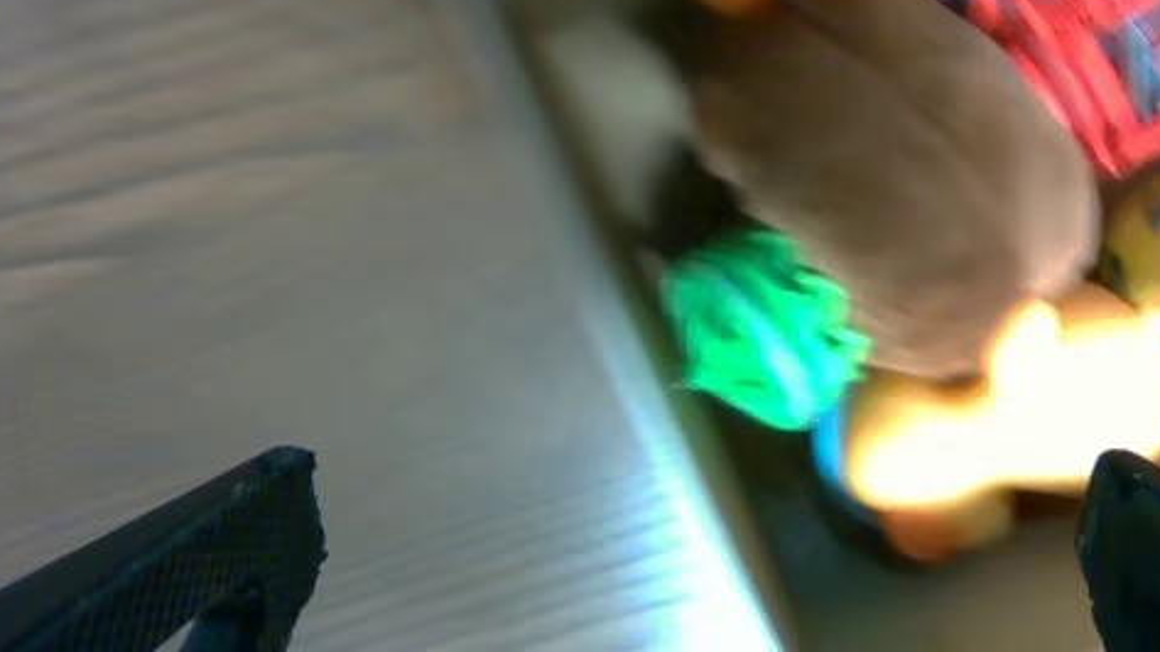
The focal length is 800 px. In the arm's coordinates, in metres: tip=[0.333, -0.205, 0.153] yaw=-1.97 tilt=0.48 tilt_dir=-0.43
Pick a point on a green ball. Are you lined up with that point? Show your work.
Green ball: at (771, 344)
Spot straight below the gripper: (678, 355)
Offset right in the picture ≈ 0.022 m
Offset up in the picture ≈ 0.005 m
Picture right, in the arm's axes = (cos(yaw), sin(yaw)) = (cos(-1.97), sin(-1.97)) = (-0.389, -0.921)
Picture up, in the arm's axes = (-sin(yaw), cos(yaw)) = (0.921, -0.389)
Move = offset right * picture right + offset up * picture up = 0.022 * (-0.389, -0.921) + 0.005 * (0.921, -0.389) = (-0.004, -0.022) m
New position = tip + move = (0.333, -0.205) + (-0.004, -0.022) = (0.329, -0.227) m
Length of the move = sqrt((-0.004)^2 + (-0.022)^2) = 0.022 m
Lined up (within 0.02 m)? 0.022 >= 0.02, so no
